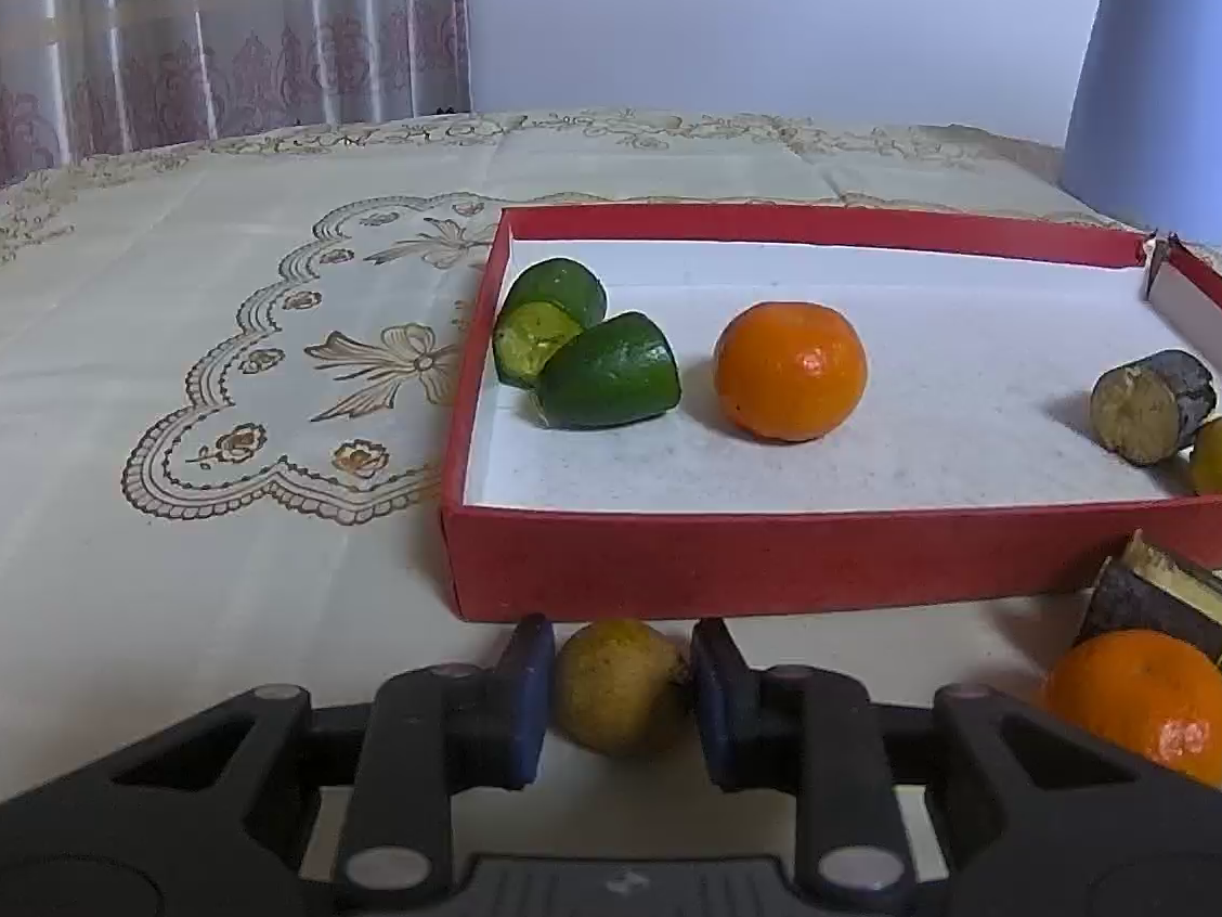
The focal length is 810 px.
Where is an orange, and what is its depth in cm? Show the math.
Position in the image: (790, 362)
Edges: (714, 372), (867, 372)
Size in the image = 867 - 714 = 153 px
Real size ≈ 4.5 cm
Depth = focal length * real size / size in the image = 810 * 4.5 / 153 = 23.8 cm
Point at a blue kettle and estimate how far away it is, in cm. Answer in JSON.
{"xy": [1164, 147], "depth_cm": 43.5}
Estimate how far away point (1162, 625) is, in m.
0.14
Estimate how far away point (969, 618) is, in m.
0.18
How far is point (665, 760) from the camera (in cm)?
14.3
